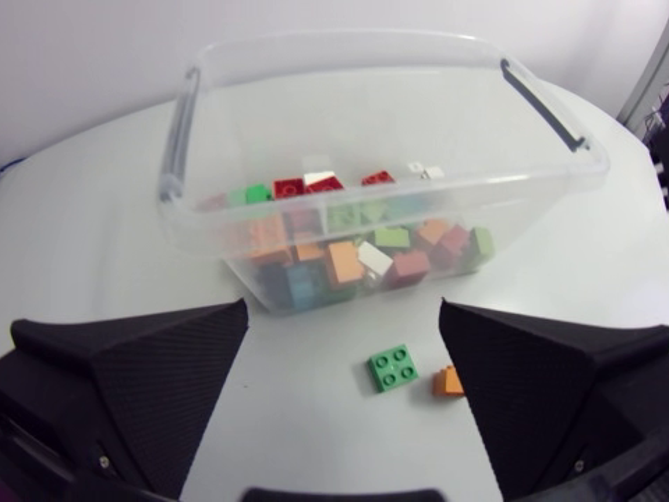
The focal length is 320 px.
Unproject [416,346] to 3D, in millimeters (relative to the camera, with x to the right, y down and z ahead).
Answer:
(73, 87, 270)

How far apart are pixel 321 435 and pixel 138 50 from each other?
22.37 inches

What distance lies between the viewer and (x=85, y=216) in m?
0.321

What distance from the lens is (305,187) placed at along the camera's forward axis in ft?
0.975

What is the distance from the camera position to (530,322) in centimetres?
6.5

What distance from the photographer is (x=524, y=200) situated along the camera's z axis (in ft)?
0.475

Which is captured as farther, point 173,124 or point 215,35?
point 215,35

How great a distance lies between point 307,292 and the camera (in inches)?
9.37

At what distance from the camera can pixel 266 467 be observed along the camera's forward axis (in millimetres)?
210

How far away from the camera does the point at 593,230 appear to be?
344 millimetres

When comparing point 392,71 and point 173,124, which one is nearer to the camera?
point 173,124

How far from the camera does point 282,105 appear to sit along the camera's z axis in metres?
0.252

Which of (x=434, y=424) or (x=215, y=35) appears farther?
(x=215, y=35)

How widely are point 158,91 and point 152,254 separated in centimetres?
32.5

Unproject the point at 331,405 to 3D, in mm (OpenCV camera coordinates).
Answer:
(-3, 129, 242)

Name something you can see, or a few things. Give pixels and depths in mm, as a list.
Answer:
- container (370, 46): 227 mm

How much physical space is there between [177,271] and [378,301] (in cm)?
20.2

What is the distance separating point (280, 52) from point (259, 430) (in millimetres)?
308
